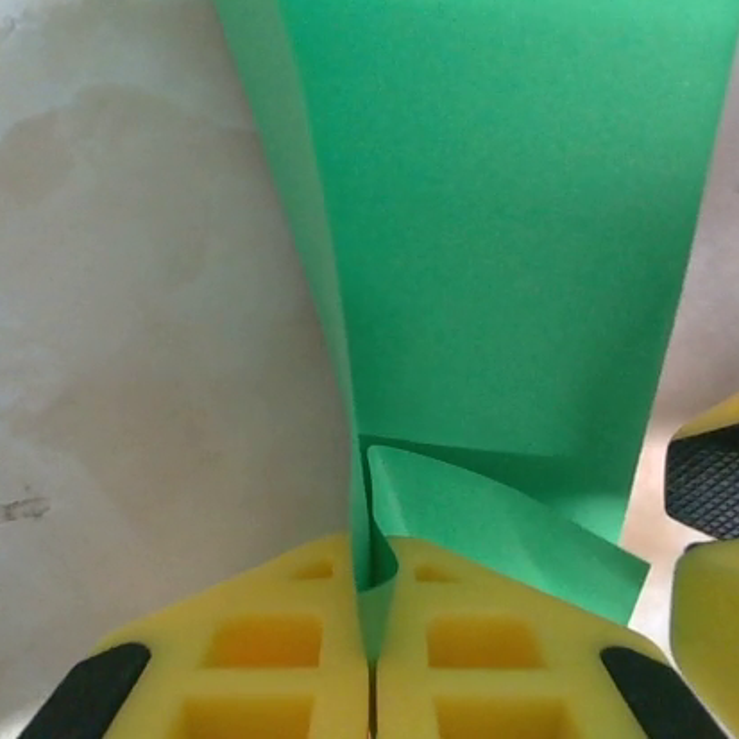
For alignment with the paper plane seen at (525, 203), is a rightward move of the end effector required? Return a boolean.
True

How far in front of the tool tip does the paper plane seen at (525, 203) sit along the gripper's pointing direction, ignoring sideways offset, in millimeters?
16 mm.

